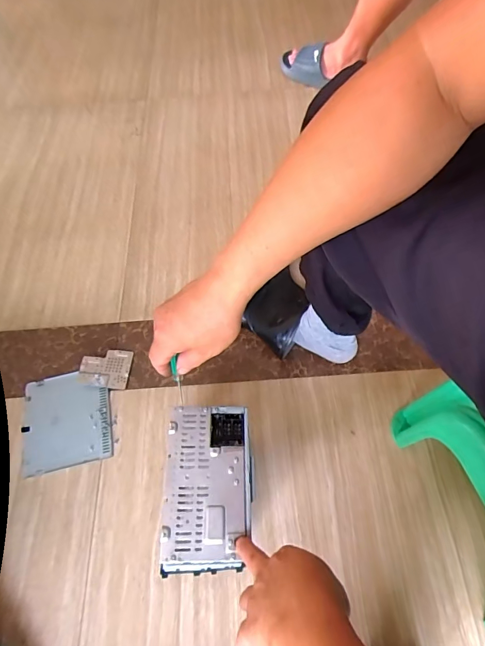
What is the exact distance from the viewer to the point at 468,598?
1.807ft

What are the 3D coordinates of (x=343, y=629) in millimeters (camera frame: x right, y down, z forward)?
(67, 202, 253)

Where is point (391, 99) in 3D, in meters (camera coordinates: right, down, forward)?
(0.100, -0.149, 0.265)

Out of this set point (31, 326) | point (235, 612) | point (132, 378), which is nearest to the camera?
point (235, 612)

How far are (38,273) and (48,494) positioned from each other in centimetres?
47.7

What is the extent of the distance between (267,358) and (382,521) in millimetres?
336

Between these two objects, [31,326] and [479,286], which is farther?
[31,326]

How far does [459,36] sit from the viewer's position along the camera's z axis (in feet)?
0.748

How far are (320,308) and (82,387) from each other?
1.522 ft

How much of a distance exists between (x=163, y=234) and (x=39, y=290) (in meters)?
0.296

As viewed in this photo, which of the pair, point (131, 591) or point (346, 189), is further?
point (131, 591)

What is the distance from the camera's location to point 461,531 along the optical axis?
0.594 meters

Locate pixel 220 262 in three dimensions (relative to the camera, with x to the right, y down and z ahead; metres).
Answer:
(-0.020, -0.056, 0.366)

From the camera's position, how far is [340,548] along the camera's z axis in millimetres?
593

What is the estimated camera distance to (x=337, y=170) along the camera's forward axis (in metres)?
0.296

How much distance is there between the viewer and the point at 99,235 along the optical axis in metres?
0.928

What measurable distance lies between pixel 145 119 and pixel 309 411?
1.005 m

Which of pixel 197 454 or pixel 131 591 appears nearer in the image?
pixel 197 454

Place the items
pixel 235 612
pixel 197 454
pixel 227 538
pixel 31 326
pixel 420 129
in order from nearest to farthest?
pixel 420 129 < pixel 227 538 < pixel 197 454 < pixel 235 612 < pixel 31 326

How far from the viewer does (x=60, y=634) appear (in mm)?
562

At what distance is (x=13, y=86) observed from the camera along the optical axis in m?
1.240

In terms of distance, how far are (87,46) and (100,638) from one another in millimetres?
1458

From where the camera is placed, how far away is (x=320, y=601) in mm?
274
